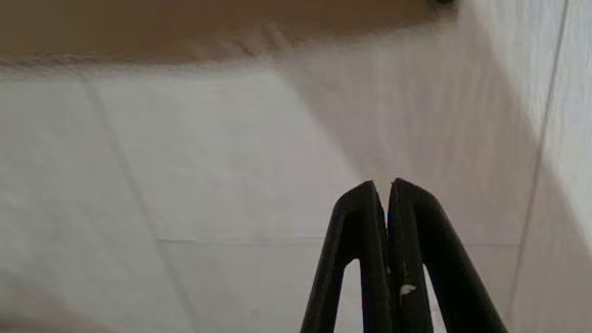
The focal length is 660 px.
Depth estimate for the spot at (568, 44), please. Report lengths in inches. 9.9
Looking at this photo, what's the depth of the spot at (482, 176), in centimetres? 30.5
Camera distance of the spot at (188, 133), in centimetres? 31.4
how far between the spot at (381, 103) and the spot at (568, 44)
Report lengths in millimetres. 78
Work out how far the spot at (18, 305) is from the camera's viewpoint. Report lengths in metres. 0.452
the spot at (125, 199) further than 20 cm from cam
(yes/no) Yes
